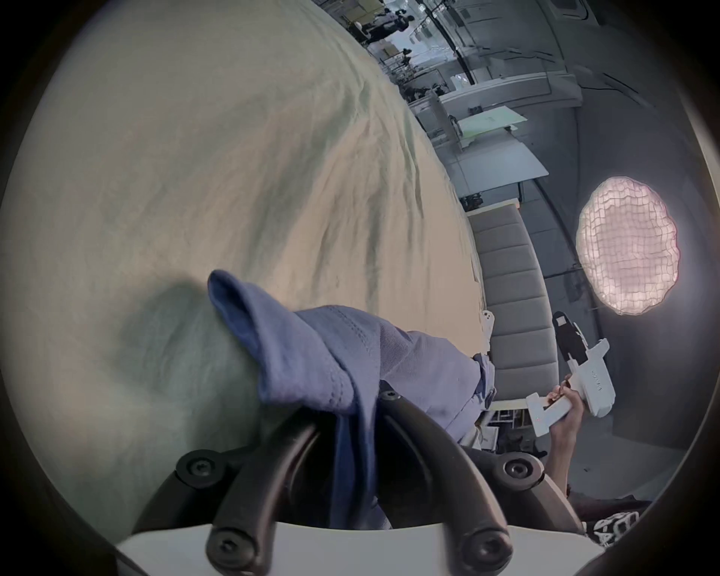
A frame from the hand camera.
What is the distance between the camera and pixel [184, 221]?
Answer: Somewhere near 62mm.
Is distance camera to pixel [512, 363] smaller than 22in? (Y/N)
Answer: N.
